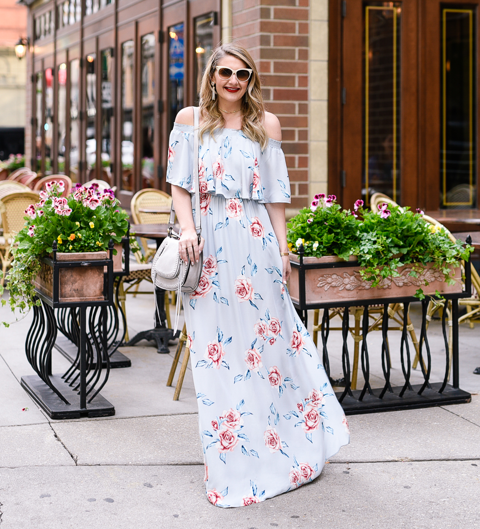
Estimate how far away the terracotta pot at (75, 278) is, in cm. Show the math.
Endpoints: (35, 280), (103, 280)
True size ≈ 37.1 cm
Size in pixels = 103 − 35 = 68 px
Focal length ≈ 790 px
Depth = focal length × true size / size in pixels = 790 × 37.1 / 68 = 431.0 cm
